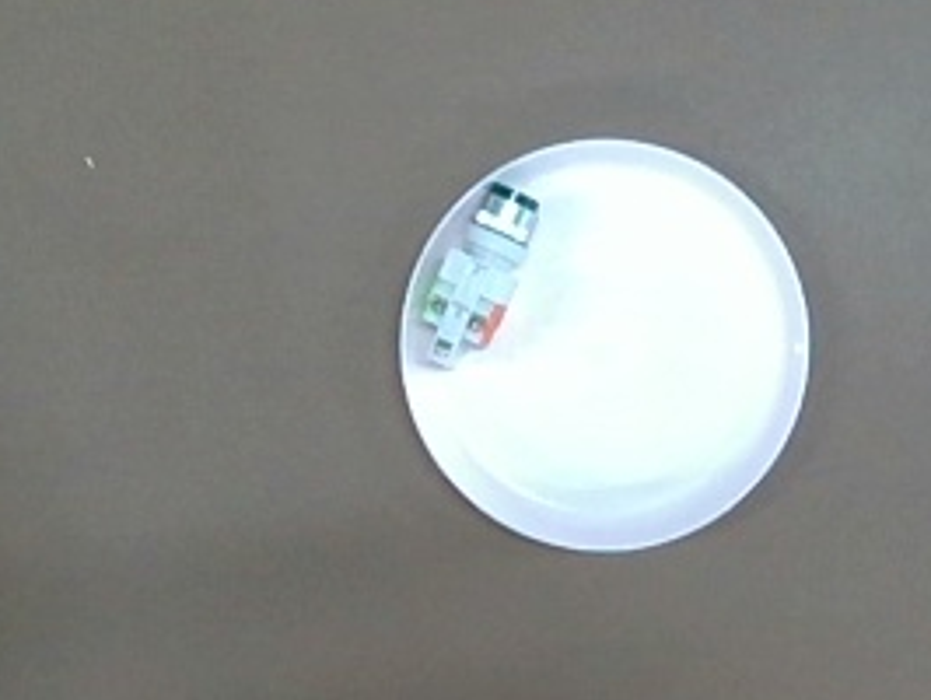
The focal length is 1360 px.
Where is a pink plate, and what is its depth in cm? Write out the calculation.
Position in the image: (656, 425)
Edges: (400, 346), (810, 346)
Size in the image = 810 - 400 = 410 px
True size: about 18.5 cm
Depth = focal length * true size / size in the image = 1360 * 18.5 / 410 = 61.4 cm
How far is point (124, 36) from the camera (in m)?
0.612
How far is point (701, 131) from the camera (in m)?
0.613
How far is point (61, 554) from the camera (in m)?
0.645
